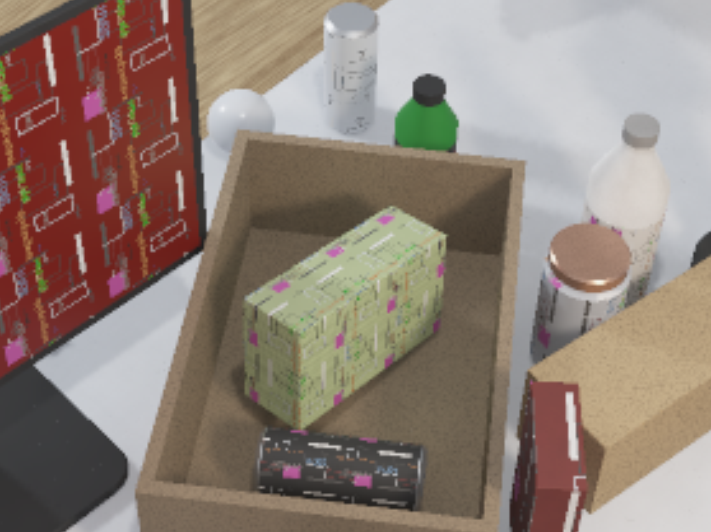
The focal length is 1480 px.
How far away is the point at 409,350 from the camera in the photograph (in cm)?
129.9

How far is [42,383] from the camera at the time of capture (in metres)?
1.282

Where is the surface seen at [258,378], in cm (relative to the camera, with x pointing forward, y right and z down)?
(122.7, -7.8, 9.1)

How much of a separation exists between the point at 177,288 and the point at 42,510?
251 millimetres

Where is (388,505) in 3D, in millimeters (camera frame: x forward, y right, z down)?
(1188, 27, 187)

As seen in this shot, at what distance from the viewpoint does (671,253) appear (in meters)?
1.406

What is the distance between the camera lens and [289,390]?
1203mm

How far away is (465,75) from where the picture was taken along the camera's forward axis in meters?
1.568

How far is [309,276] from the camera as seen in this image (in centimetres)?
121.3

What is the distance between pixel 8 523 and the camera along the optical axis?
3.916 ft

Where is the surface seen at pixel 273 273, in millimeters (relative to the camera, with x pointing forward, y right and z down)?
(1376, -75, 7)

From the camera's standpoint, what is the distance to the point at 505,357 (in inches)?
46.02

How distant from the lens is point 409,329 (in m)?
1.283
